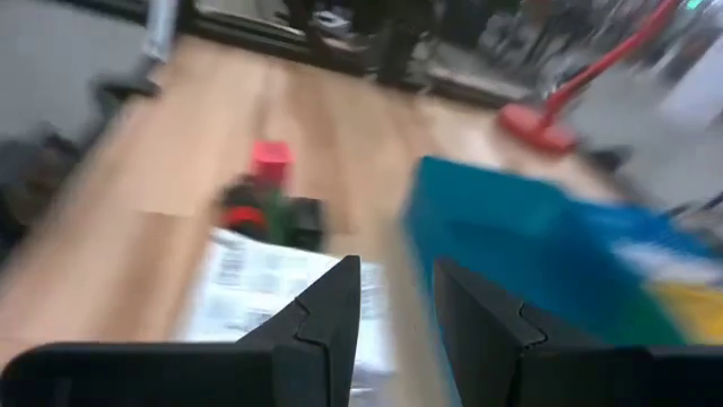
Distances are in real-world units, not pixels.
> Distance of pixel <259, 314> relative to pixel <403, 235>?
19.2 centimetres
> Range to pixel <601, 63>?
65.4 centimetres
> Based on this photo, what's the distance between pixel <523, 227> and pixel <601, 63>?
43.0 centimetres
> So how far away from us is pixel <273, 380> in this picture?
3.6 centimetres
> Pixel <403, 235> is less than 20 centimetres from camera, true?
nope
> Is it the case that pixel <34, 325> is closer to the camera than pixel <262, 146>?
yep
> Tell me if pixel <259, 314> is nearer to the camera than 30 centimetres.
yep
